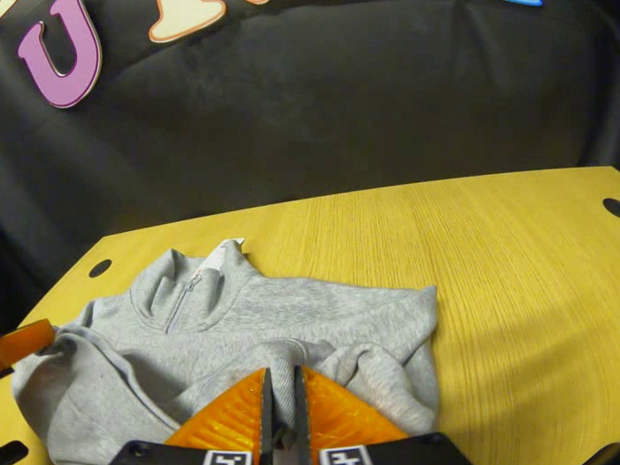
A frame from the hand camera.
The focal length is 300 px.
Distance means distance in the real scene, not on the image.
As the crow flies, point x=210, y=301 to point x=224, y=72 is 34.4 cm.
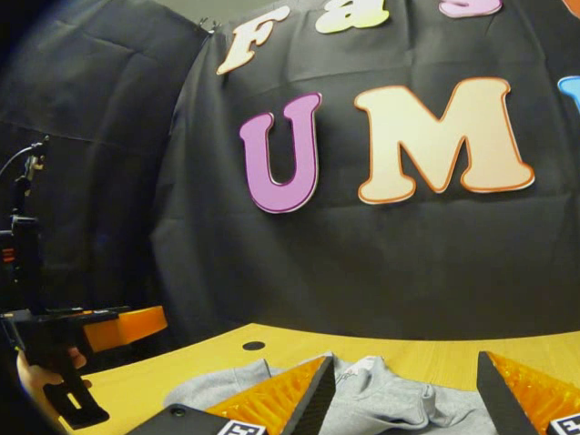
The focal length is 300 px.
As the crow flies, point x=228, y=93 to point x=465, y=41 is 71.1 cm.
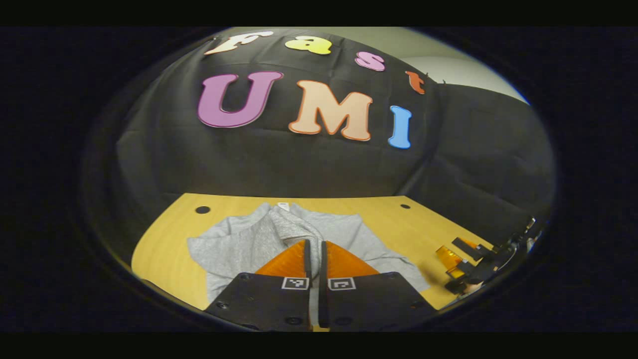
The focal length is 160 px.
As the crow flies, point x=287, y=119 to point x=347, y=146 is 27.9 cm.
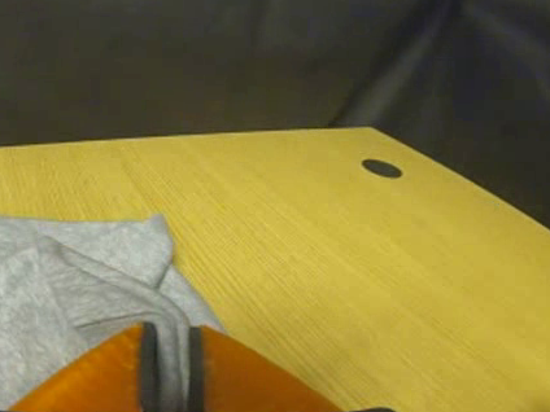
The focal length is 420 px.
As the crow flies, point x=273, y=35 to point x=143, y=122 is 20.3 cm.
